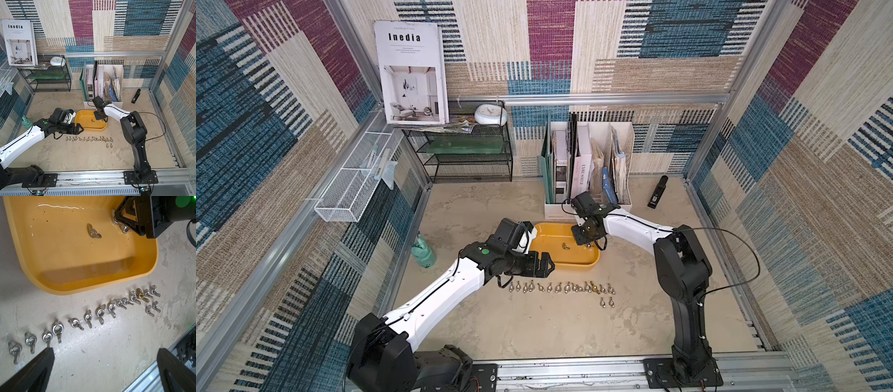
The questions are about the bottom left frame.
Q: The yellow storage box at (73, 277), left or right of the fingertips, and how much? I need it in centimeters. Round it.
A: left by 6 cm
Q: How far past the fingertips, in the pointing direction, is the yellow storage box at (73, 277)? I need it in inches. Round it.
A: ~5 in
